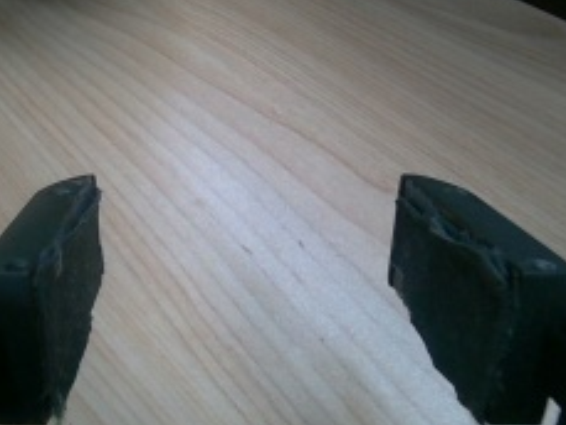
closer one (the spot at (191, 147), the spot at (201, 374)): The spot at (201, 374)
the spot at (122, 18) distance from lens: 233 millimetres
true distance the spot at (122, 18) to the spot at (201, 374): 162 millimetres
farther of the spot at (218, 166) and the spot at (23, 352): The spot at (218, 166)
